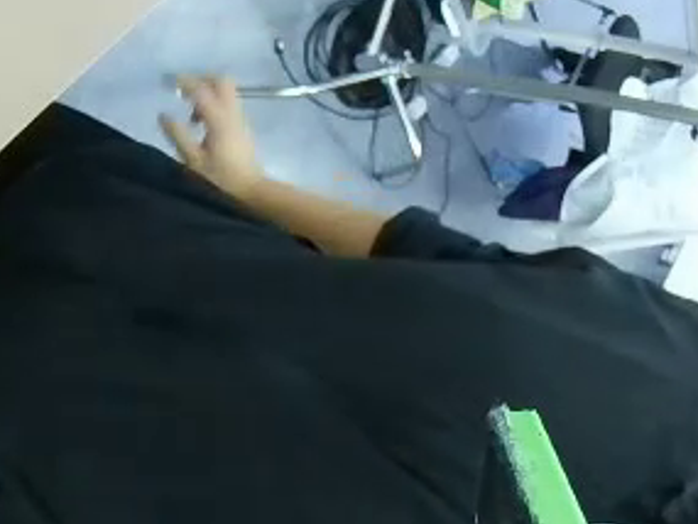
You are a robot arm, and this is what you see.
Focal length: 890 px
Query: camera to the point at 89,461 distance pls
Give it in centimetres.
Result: It's 53.2 cm away.
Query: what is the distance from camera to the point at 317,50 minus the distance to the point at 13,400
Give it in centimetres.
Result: Roughly 158.5 cm farther from the camera.
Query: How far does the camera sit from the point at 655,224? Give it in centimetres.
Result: About 257.9 cm from the camera.
